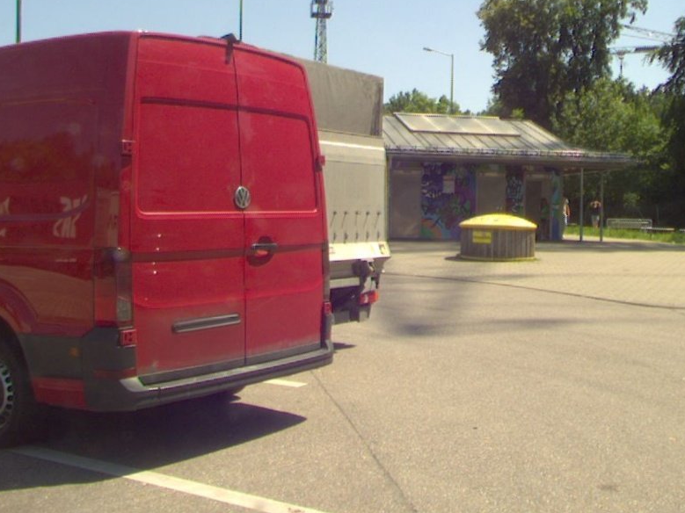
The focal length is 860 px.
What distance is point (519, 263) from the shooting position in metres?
20.2

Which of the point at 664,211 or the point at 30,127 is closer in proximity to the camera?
the point at 30,127

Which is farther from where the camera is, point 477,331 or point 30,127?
point 477,331

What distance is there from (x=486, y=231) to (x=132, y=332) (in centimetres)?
1649

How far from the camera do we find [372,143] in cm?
939

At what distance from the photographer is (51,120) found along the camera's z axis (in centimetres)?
535

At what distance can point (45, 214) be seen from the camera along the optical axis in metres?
5.29

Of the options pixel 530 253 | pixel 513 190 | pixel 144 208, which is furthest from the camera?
pixel 513 190

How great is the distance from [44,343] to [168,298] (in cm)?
78

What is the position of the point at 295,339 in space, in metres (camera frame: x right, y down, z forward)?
(-0.31, 0.54, 5.96)

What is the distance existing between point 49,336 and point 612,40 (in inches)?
2562

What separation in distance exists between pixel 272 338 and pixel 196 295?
2.36 ft

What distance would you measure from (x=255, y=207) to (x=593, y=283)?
40.1 ft

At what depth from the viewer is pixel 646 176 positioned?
55.0 metres

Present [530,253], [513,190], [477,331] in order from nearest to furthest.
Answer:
[477,331], [530,253], [513,190]

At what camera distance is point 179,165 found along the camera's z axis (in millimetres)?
5198

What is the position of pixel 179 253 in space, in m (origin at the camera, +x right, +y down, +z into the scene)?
(-0.96, -0.02, 5.19)

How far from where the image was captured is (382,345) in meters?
9.49

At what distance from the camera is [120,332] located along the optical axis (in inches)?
193

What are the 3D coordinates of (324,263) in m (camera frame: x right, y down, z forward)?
(-0.12, 0.04, 6.32)

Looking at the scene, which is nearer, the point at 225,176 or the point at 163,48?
the point at 163,48

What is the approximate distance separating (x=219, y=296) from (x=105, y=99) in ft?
4.34

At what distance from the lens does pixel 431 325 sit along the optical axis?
36.6ft
